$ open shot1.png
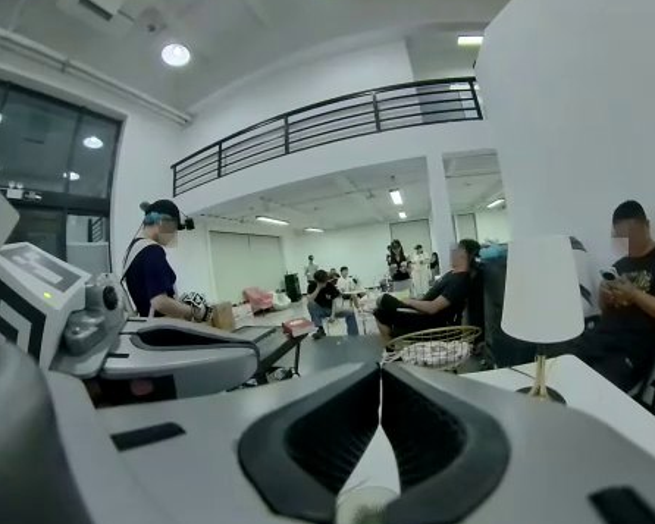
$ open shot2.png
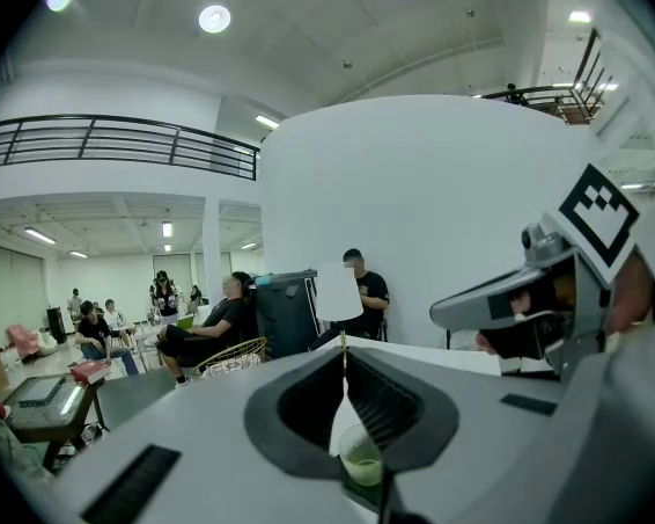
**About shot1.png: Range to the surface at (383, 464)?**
The depth is 1.0 feet.

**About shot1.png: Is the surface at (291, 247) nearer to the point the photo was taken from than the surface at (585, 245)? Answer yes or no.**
no

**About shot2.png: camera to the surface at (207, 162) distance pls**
The camera is 8.2 feet from the surface at (207, 162).

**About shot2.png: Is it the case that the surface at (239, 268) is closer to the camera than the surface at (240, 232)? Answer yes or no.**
no

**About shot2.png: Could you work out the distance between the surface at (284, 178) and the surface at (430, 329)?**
approx 8.8 feet

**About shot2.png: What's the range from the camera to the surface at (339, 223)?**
6.0 feet.

